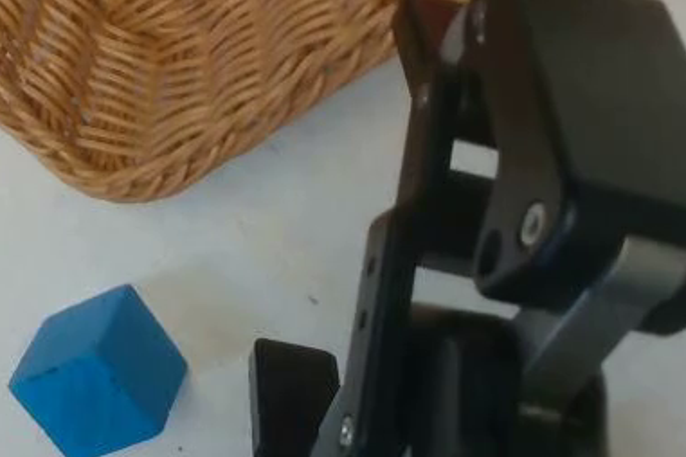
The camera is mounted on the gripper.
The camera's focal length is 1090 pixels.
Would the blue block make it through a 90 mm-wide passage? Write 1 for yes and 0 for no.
1

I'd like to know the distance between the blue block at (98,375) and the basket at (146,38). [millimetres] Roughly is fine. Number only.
133

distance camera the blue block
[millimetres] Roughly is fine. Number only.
442

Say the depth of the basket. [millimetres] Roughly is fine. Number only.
392

